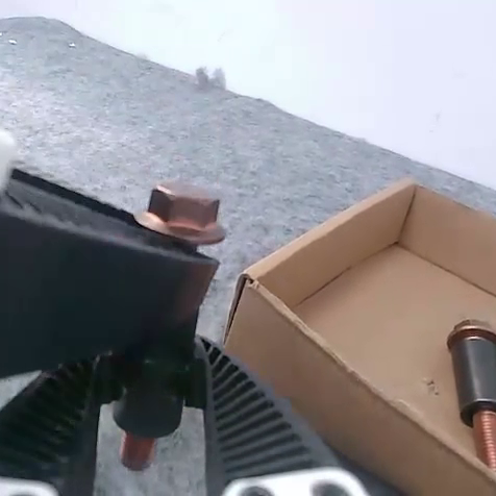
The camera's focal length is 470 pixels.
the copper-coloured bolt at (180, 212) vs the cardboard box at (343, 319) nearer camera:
copper-coloured bolt
